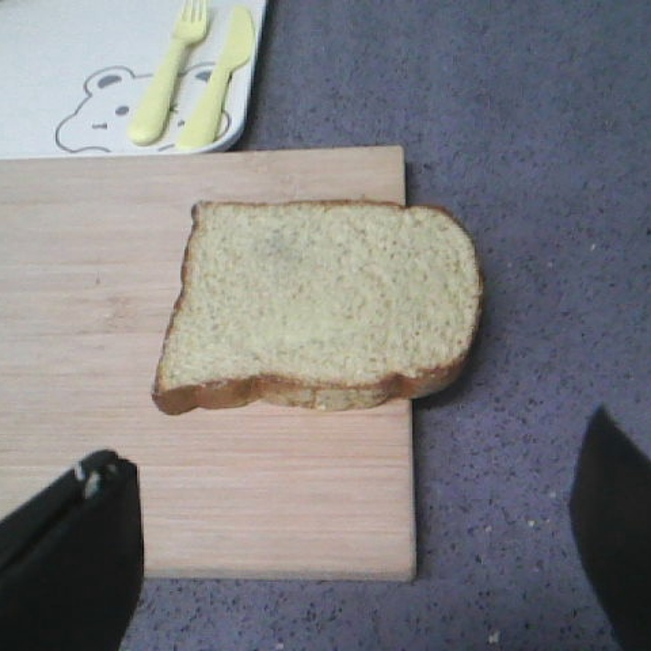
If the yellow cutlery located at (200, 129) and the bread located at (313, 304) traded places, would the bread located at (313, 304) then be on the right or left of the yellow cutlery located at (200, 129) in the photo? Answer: left
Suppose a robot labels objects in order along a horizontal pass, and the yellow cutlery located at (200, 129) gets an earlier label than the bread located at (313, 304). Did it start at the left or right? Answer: left
